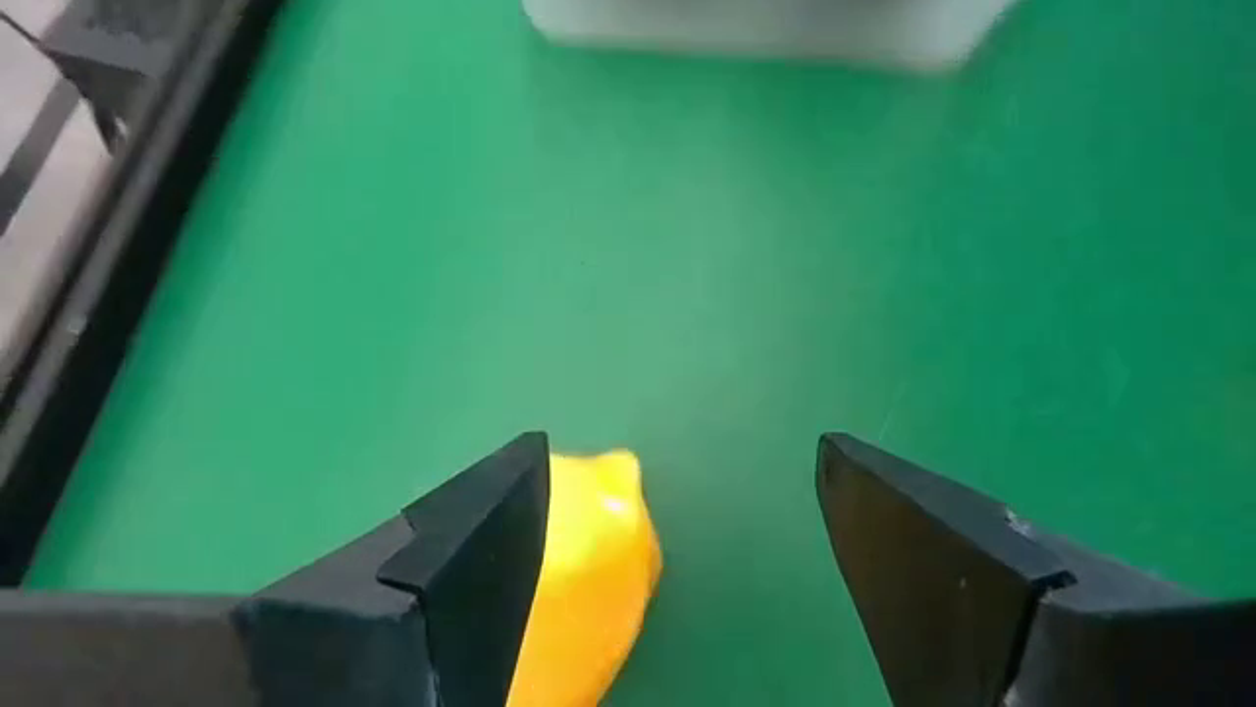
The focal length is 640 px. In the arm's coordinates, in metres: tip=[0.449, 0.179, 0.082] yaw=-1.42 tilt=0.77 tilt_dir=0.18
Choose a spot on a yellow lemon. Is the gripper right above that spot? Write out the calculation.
Yellow lemon: at (603, 558)
Spot straight below the gripper: (676, 539)
Error right in the image ~ -0.018 m
Error up in the image ~ -0.010 m
Image right, in the arm's axes = (cos(yaw), sin(yaw)) = (cos(-1.42), sin(-1.42)) = (0.150, -0.989)
Image up, in the arm's axes = (-sin(yaw), cos(yaw)) = (0.989, 0.150)
Move = error right * image right + error up * image up = -0.018 * (0.150, -0.989) + (-0.010) * (0.989, 0.150) = (-0.013, 0.016) m
Goal = tip + move = (0.449, 0.179) + (-0.013, 0.016) = (0.436, 0.195) m
Length of the move = sqrt((-0.013)**2 + 0.016**2) = 0.021 m
Lined up (within 0.02 m)? 0.021 >= 0.02, so no
